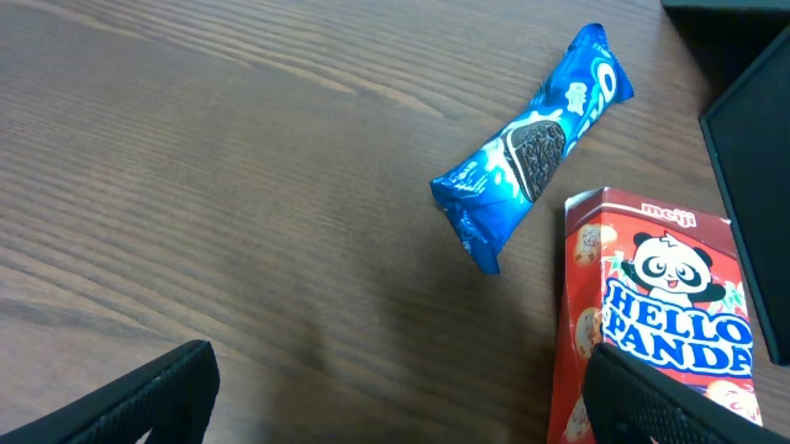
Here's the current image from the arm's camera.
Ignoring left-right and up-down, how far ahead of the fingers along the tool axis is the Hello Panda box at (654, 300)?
The Hello Panda box at (654, 300): 5.7 centimeters.

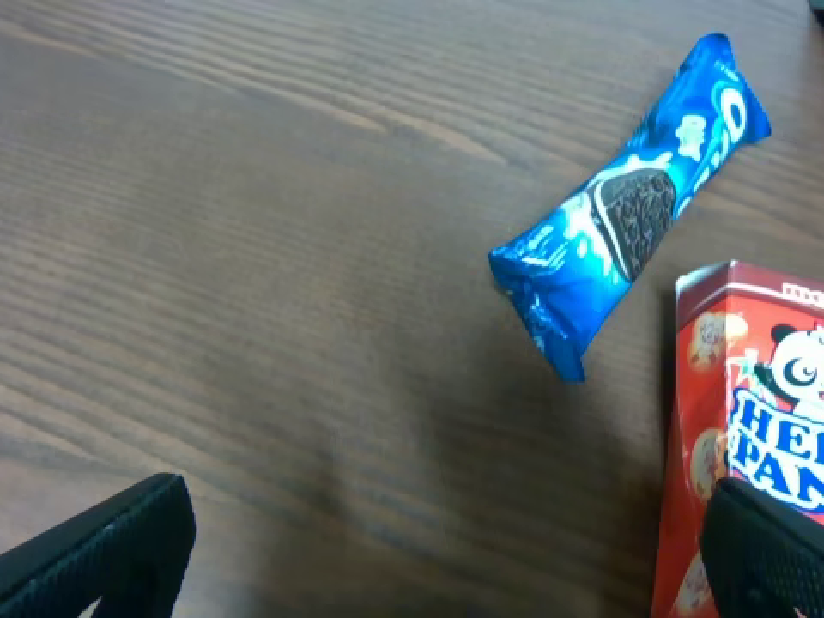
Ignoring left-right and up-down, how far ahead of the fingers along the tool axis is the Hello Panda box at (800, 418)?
The Hello Panda box at (800, 418): 5.7 centimeters.

